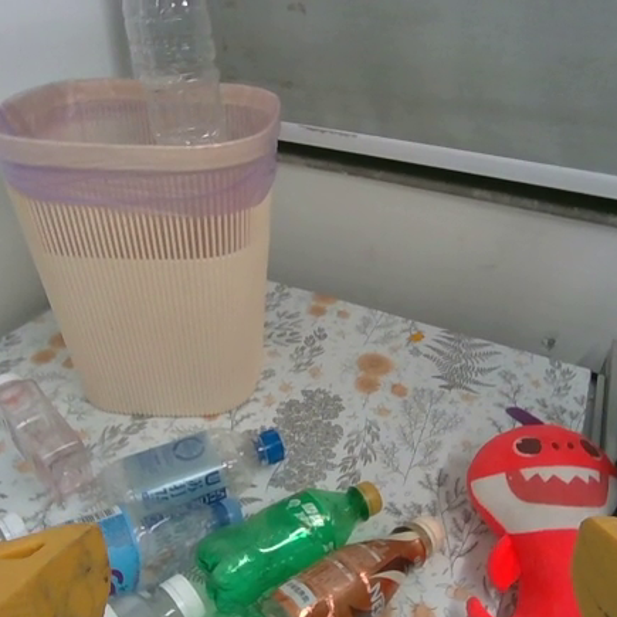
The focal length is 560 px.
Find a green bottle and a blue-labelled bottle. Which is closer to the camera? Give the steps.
Green bottle: pixel (247, 559), depth ≈ 42.0 cm
Blue-labelled bottle: pixel (203, 467), depth ≈ 48.7 cm
Comparison: 42.0 < 48.7
Closer to the camera: green bottle
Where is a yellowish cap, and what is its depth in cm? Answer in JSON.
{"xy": [370, 492], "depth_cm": 48.6}
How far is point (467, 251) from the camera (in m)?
0.859
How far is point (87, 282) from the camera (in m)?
0.507
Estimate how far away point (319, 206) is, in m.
0.923
